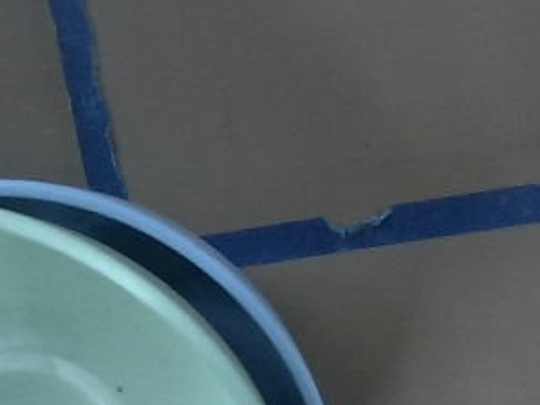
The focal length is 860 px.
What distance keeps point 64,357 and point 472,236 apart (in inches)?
4.04

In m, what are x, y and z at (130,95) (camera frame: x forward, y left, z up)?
(0.217, 0.035, 0.027)

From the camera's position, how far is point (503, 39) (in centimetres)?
20.8

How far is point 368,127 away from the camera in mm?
213

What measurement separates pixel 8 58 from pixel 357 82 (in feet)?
0.288

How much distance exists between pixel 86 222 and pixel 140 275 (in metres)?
0.052

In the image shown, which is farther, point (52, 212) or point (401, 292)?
point (401, 292)

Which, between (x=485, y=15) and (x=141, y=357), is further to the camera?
(x=485, y=15)

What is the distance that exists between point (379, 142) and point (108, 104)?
0.224 feet

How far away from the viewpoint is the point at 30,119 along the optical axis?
221 mm

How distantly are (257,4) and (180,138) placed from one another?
0.037 metres

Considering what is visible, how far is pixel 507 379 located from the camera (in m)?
0.220

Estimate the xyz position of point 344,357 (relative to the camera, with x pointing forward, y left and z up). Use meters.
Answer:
(0.223, -0.019, -0.040)

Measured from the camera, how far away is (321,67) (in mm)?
212

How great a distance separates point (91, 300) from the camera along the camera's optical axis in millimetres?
174

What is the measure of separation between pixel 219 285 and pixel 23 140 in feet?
0.217

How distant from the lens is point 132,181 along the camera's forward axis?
0.724 ft

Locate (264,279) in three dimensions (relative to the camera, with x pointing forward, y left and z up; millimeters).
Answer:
(222, 1, -20)

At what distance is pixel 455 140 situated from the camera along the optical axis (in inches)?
8.35

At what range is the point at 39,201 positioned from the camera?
19.3cm
